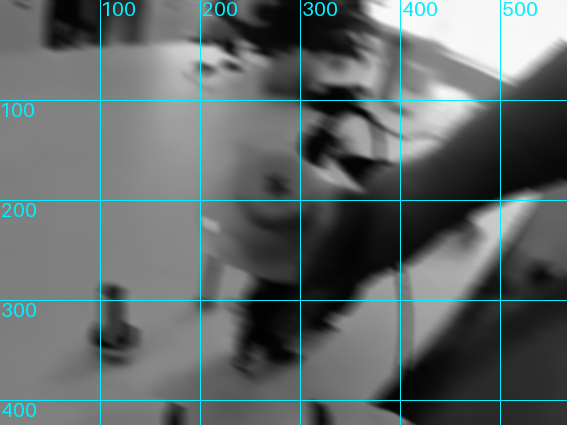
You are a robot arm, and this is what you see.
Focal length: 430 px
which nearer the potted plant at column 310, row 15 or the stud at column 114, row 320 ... the stud
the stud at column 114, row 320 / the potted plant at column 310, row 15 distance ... 89.1 cm
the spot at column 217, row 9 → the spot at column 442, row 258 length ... 82.6 cm
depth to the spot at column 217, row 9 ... 101.0 cm
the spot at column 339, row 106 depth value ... 103.1 cm
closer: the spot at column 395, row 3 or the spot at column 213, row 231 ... the spot at column 213, row 231
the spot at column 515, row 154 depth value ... 20.9 cm
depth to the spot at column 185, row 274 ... 42.0 cm
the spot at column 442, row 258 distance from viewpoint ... 57.4 cm
